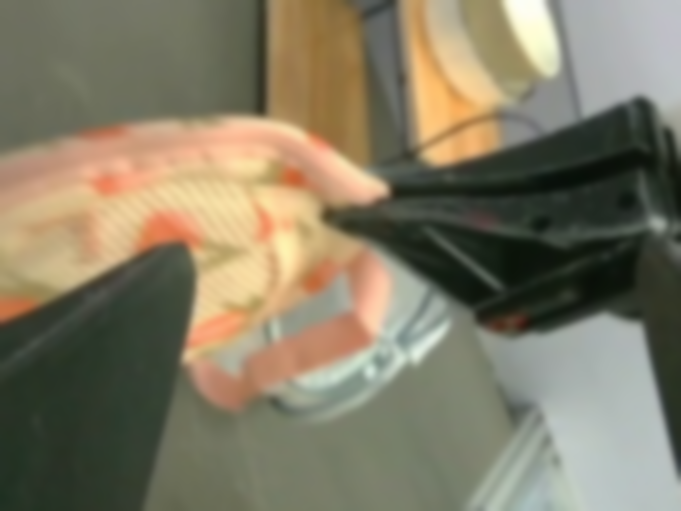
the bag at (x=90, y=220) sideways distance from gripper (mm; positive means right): -96
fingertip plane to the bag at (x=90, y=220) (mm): 52
